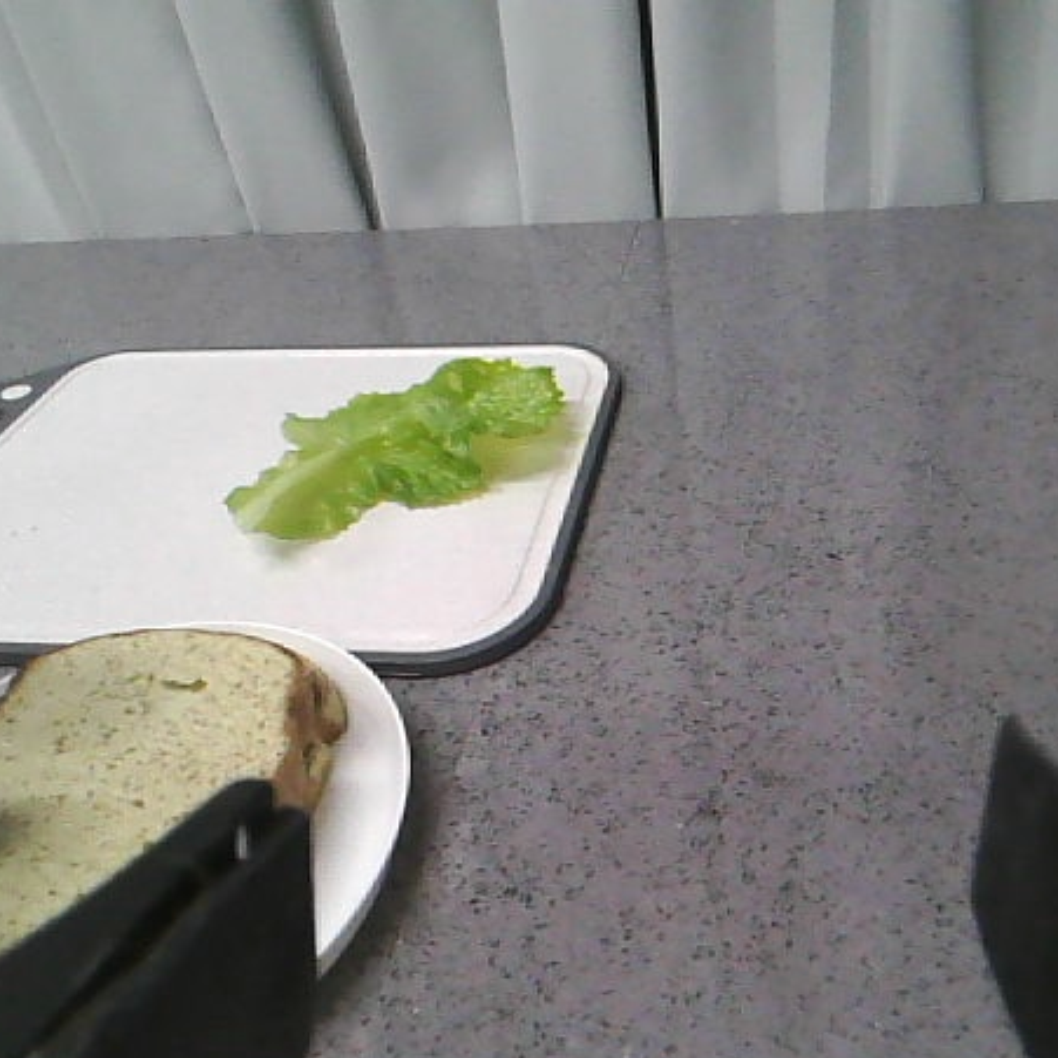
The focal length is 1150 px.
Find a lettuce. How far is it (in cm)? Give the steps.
Position in the image: (383, 446)
Edge pixels: (228, 508), (561, 395)
Span in the image = √((561 − 228)² + (508 − 395)²) = 352 px
Actual span ≈ 15.0 cm
Distance from the camera = focal length × actual span / span in the image = 1150 × 15.0 / 352 = 49.0 cm
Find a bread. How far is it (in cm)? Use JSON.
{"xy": [109, 740], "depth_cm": 34.7}
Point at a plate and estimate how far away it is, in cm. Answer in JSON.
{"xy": [357, 819], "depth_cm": 34.9}
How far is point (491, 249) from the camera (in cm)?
73.6
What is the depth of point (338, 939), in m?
0.311
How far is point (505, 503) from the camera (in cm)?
49.1
